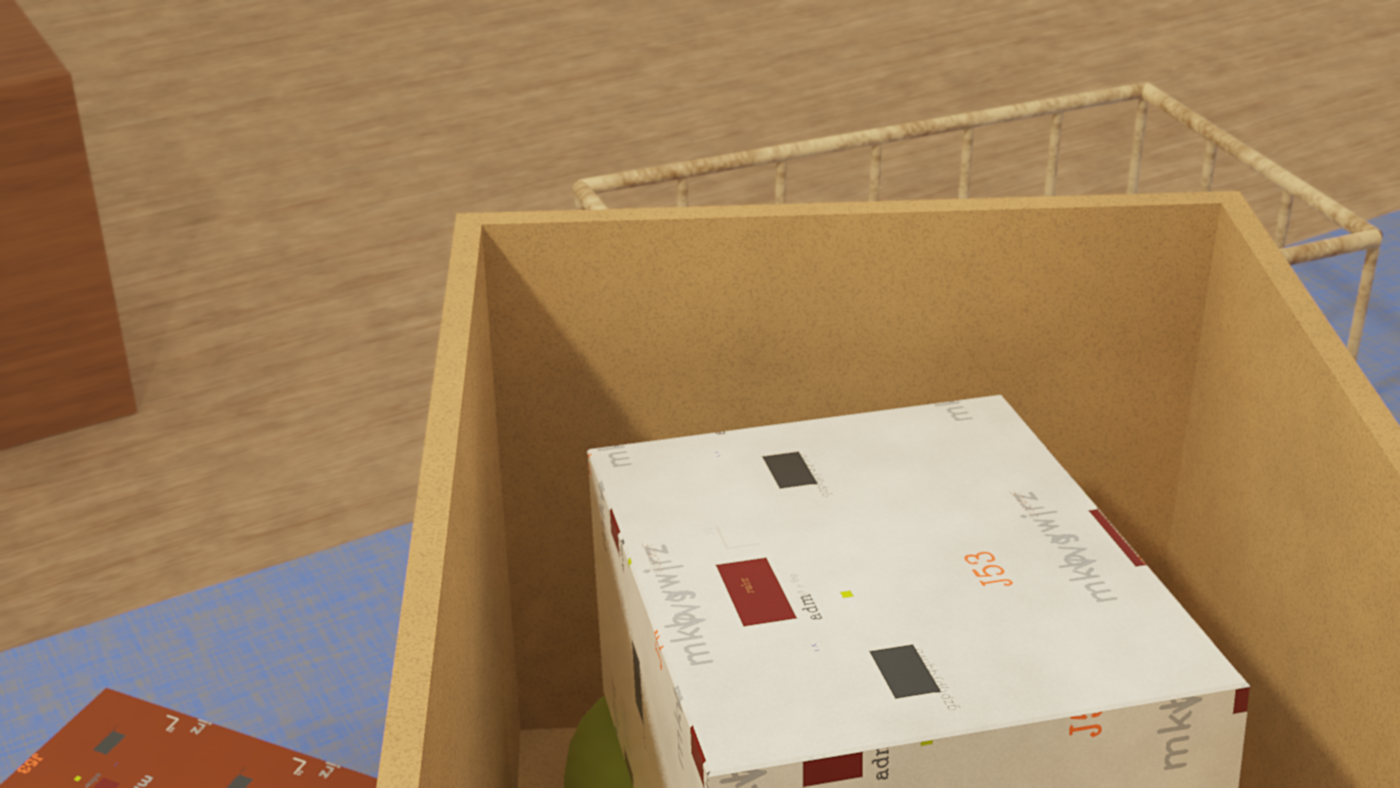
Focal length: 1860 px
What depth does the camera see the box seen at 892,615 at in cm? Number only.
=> 49.4
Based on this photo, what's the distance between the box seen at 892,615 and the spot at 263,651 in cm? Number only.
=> 35.8
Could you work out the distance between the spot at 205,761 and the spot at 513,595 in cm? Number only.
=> 13.0
